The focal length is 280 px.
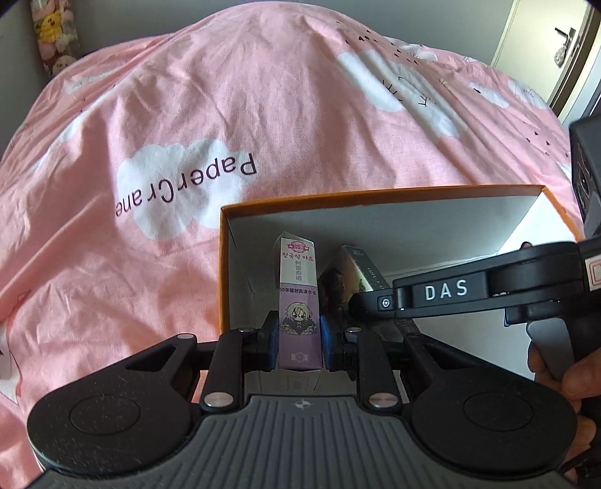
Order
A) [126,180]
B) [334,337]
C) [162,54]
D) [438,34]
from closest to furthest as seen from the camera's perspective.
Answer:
[334,337] → [126,180] → [162,54] → [438,34]

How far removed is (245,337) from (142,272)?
204 mm

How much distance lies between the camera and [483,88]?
0.611 m

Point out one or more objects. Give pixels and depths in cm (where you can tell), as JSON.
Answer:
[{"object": "purple card box", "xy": [298, 293], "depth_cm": 15.1}, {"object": "door", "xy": [564, 45]}, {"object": "dark box", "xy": [349, 278], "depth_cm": 20.9}]

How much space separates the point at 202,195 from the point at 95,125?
19.0cm

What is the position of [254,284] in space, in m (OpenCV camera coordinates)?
(-0.042, 0.031, 0.244)

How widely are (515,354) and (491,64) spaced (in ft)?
8.624

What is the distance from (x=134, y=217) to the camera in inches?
10.40

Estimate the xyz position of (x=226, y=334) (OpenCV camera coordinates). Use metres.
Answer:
(-0.028, 0.031, 0.098)

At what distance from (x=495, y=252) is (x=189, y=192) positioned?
360mm

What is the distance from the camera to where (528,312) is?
0.325 ft

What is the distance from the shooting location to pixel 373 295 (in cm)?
16.6

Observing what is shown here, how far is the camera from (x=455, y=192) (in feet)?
0.654

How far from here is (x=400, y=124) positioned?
32.4cm

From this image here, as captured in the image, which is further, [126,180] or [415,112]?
[415,112]

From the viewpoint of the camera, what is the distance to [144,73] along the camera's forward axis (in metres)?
0.281

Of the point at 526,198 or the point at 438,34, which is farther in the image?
the point at 438,34

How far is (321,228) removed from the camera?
0.214 meters
